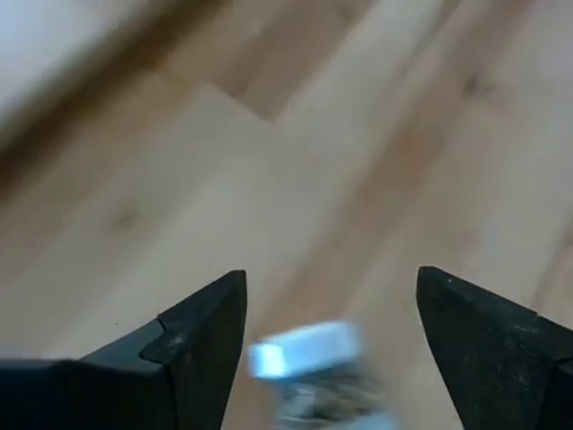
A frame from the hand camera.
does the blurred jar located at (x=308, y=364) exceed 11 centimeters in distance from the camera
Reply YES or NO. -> YES
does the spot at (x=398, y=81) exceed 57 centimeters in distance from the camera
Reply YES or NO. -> NO
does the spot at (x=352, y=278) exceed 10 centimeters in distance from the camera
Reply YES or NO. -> YES
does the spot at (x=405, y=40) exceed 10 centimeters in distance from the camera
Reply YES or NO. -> YES
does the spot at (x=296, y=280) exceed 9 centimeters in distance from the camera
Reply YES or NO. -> YES
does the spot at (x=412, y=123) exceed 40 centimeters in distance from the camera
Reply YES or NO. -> NO
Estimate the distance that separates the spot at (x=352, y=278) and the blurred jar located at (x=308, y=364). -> approximately 5 centimeters
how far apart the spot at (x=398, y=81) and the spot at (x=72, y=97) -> approximately 18 centimeters
